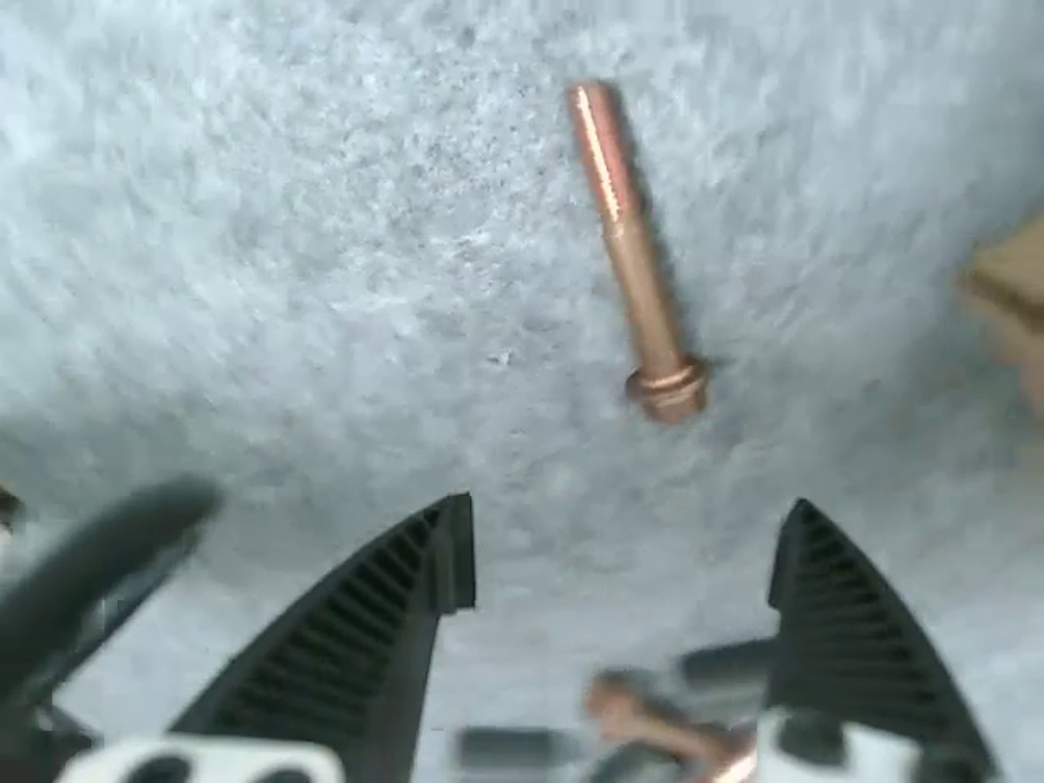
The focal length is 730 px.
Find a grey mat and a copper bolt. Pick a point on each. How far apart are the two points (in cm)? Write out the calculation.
Grey mat: at (245, 194), depth ≈ 16.4 cm
Copper bolt: at (635, 245), depth ≈ 16.0 cm
Gap in the image plane ≈ 8.7 cm
Depth gap = 16.4 - 16.0 = 0.4 cm
Distance = √(gap in the image plane² + depth gap²) = √(8.7² + 0.4²) = 8.7 cm
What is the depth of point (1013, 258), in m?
0.147
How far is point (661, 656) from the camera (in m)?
0.219
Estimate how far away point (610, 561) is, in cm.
20.5
